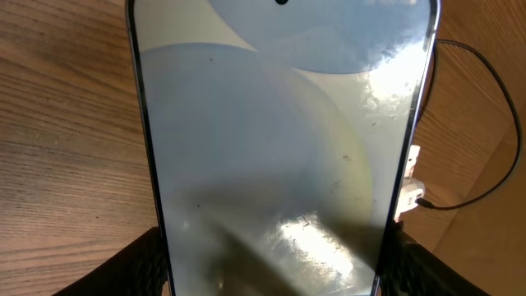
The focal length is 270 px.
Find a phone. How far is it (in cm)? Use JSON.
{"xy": [280, 80], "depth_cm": 6.8}
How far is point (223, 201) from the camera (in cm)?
8.0
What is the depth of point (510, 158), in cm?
65.5
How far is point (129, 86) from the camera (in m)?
0.23
